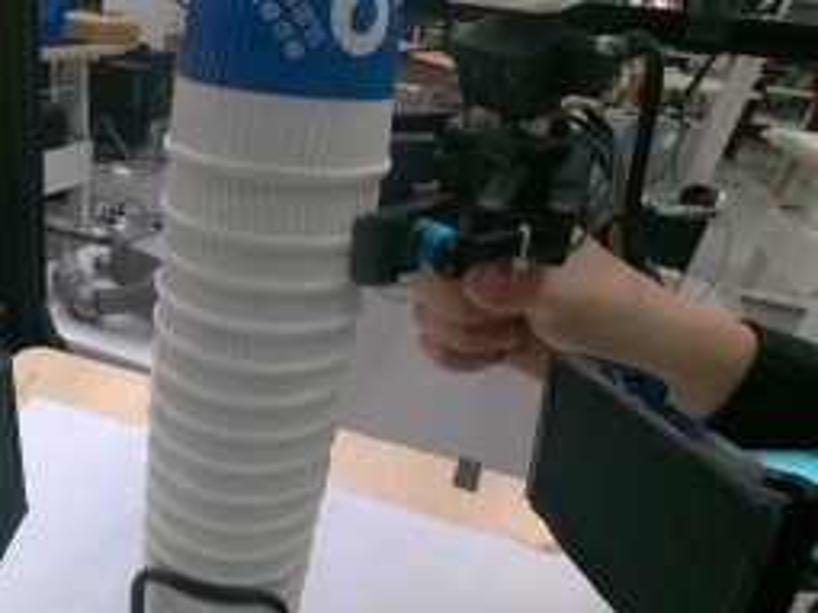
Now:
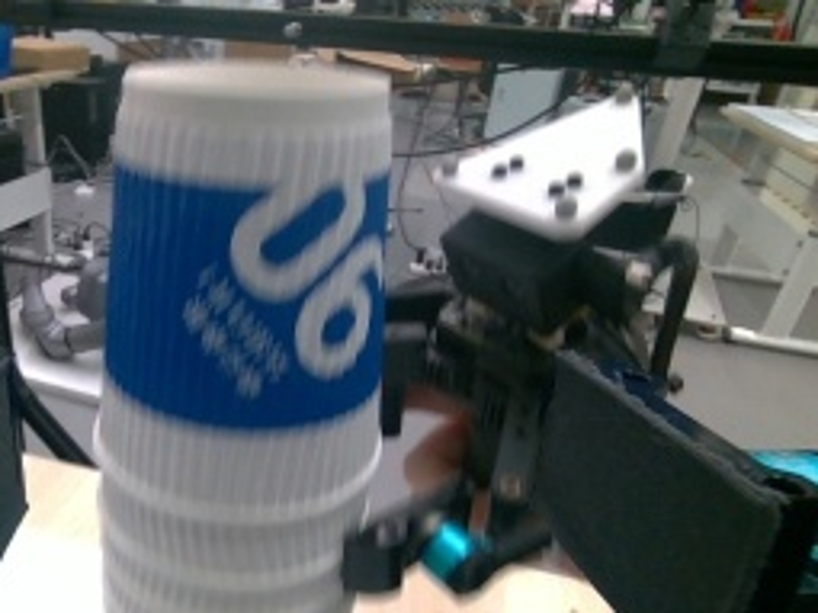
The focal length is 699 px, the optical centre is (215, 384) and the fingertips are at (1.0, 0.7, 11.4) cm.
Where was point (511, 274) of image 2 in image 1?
[506, 58]
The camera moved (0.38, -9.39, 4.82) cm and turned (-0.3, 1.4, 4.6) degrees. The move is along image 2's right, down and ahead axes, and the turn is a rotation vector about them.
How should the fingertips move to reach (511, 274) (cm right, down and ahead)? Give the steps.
Match in image 1: (506, 58)
Lens distortion: small
With the camera's turn undone = (506, 58) rotated by (0.3, -1.4, -4.6) degrees = (460, 35)
Shift in y = 35 - 274 = -239 px
Pixels from centre = 35 - 384 = -349 px
Depth = (focal length · move down - pixels from centre · move ahead) / shift = (699 · (-9.39) - (-349) · 4.82) / (-239) = (-6563.61 - (-1682.18)) / (-239) = -4881.43 / (-239) = 20.4 cm
Right of the camera = (x - centre x) · depth / focal length = (511 - 215) · 20.4 / 699 = 8.6 cm
Down from the camera = (y - centre y) · depth / focal length = (274 - 384) · 20.4 / 699 = -3.2 cm
Offset = (right, down, depth) - fingertips = (8.6, -3.2, 20.4) - (1.0, 0.7, 11.4) = (7.6, -3.9, 9.0) cm
Between the fingers? no
